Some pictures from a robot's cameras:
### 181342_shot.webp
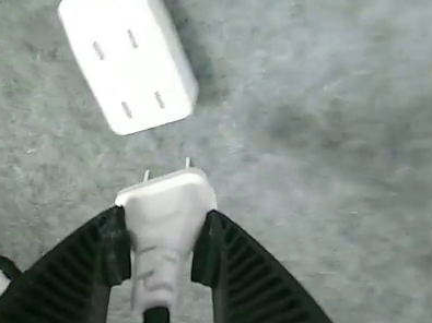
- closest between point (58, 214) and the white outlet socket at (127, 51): The white outlet socket at (127, 51).
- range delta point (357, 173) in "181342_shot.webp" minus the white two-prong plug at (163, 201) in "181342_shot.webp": 7.4cm.
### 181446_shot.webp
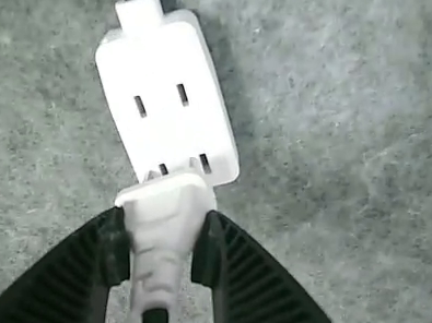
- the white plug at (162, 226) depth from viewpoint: 12.7cm.
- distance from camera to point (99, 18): 14.3cm.
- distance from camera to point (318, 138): 16.6cm.
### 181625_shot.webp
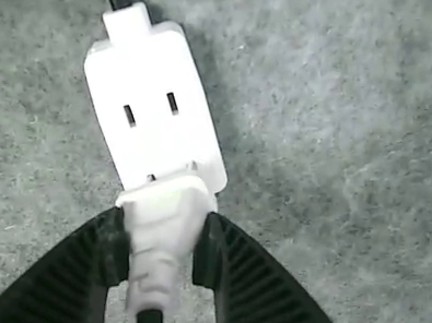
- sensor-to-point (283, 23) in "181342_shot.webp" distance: 17.2cm.
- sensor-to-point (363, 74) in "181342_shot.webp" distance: 18.2cm.
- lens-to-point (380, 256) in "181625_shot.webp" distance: 18.3cm.
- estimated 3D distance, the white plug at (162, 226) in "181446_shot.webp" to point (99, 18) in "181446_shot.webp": 6.4cm.
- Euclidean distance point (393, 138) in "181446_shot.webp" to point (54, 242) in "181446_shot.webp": 12.5cm.
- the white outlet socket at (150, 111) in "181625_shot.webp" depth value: 13.5cm.
